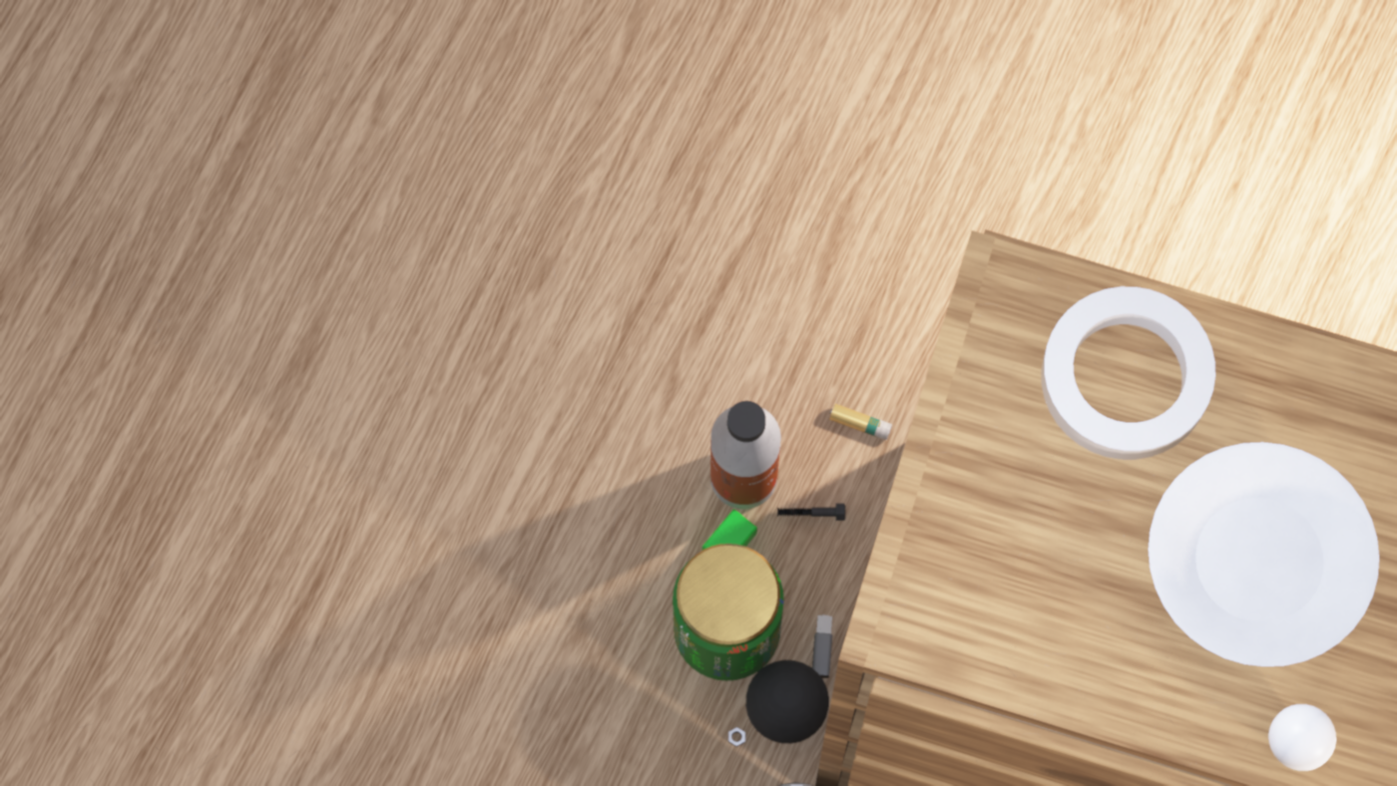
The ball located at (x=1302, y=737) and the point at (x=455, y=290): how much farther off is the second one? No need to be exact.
67 cm
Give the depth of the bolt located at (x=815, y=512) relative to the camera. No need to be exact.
288 cm
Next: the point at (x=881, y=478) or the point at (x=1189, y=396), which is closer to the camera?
the point at (x=1189, y=396)
